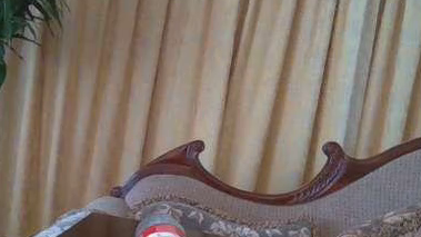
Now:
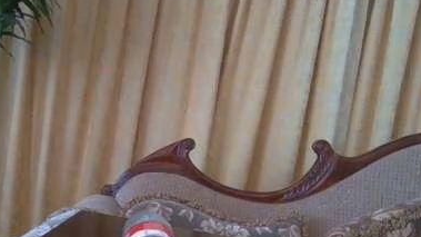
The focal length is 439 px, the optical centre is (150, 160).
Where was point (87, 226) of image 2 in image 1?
[97, 228]
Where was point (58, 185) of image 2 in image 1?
[67, 187]
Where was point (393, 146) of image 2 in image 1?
[405, 148]
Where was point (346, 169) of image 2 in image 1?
[356, 171]
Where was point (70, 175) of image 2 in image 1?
[79, 177]
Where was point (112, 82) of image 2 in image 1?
[122, 85]
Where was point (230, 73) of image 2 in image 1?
[239, 75]
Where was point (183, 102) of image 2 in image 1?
[193, 104]
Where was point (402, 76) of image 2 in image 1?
[414, 77]
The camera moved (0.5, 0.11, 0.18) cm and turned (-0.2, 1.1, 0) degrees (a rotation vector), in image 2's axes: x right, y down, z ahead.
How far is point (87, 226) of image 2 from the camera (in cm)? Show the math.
In image 1: (97, 228)
Lens distortion: small
Corrected for the turn = (97, 228) rotated by (0.2, -1.1, 0) degrees = (88, 227)
Parallax in x = 88 - 87 = 1 px, too small to triangulate
Depth ≈ 65.9 cm
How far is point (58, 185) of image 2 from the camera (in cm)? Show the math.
In image 1: (67, 187)
Lens distortion: small
Corrected for the turn = (67, 187) rotated by (0.2, -1.1, 0) degrees = (58, 186)
Parallax in y = 186 - 185 = 1 px, too small to triangulate
Depth ≈ 252.8 cm
